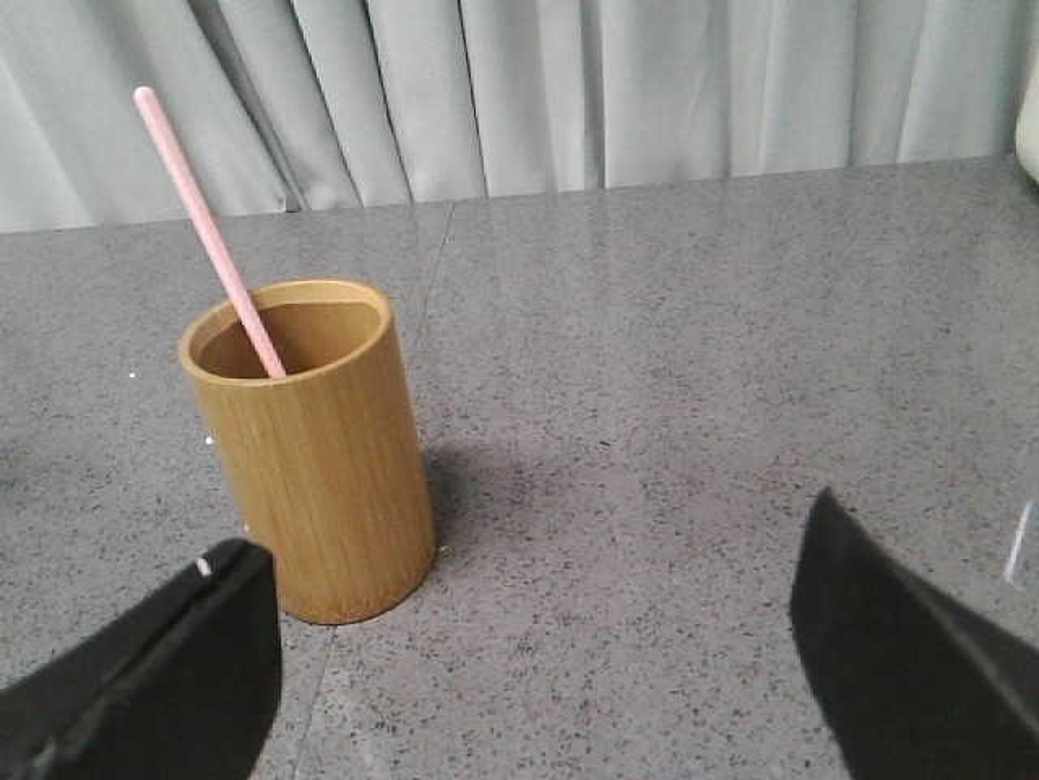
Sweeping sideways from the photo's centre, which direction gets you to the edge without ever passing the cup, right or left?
right
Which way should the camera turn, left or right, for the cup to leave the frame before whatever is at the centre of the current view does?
right
